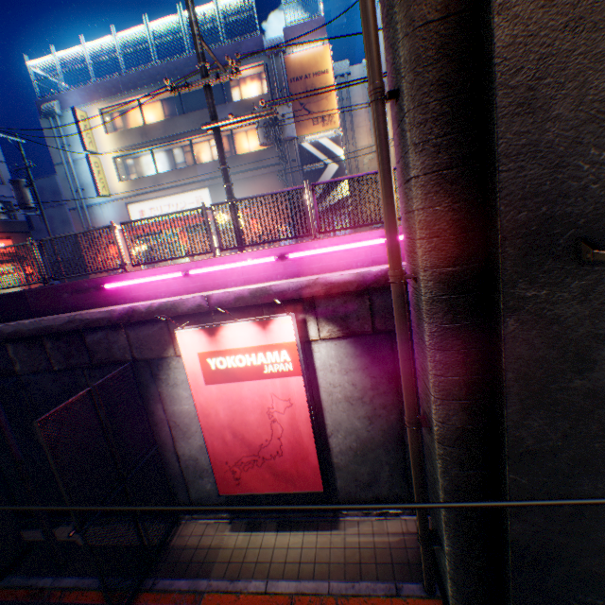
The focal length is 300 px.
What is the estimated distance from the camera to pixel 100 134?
65.6 feet

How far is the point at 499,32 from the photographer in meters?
3.07

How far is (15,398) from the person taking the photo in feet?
28.1

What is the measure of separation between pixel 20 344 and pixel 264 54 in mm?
19083

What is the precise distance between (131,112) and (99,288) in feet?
61.8

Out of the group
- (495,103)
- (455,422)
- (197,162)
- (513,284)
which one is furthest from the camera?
(197,162)

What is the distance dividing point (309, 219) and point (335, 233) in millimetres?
11850

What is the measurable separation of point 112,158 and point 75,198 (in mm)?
3906

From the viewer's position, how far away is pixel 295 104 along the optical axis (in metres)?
17.9

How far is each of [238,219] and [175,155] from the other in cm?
1655

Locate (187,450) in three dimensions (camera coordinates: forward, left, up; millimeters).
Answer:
(8219, 3121, -4019)

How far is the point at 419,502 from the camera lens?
1993mm

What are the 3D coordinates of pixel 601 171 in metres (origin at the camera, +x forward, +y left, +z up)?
(3.23, -3.19, 1.40)

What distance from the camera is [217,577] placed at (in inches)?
273

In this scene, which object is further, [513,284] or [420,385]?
[420,385]

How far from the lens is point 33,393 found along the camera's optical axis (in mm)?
8438

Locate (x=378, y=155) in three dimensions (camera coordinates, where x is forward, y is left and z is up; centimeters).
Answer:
(429, -108, 208)

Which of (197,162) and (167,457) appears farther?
(197,162)

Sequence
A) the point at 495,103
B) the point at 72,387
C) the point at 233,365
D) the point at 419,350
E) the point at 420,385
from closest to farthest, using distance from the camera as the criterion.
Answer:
1. the point at 495,103
2. the point at 419,350
3. the point at 420,385
4. the point at 233,365
5. the point at 72,387

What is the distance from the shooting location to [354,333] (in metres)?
6.79

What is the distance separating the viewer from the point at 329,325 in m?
6.82

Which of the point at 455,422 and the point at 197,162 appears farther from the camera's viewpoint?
the point at 197,162

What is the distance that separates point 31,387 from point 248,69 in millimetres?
19481
